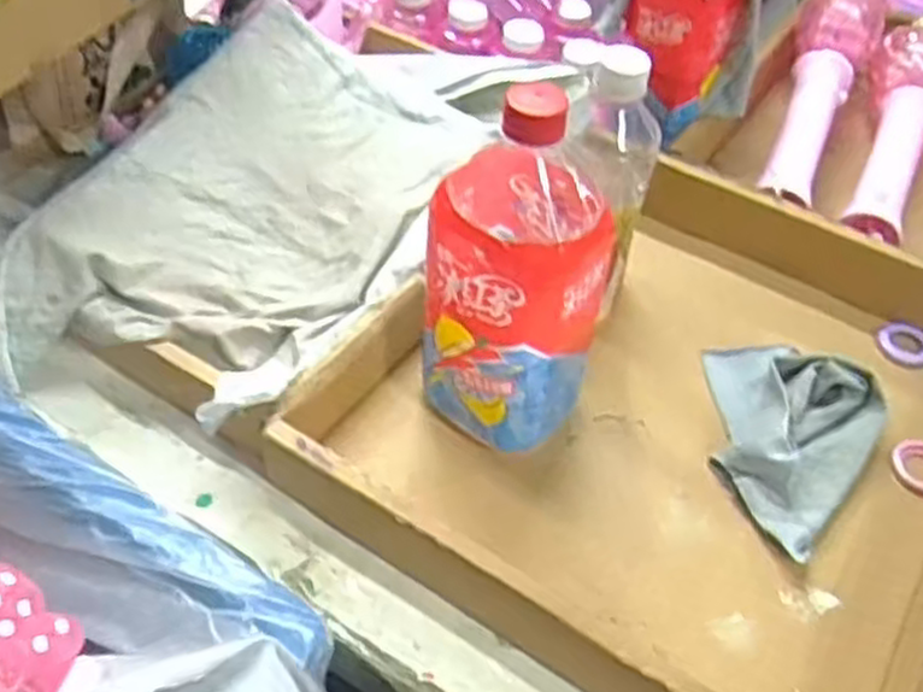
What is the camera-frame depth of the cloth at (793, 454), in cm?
55.4
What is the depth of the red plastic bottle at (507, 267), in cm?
49.6
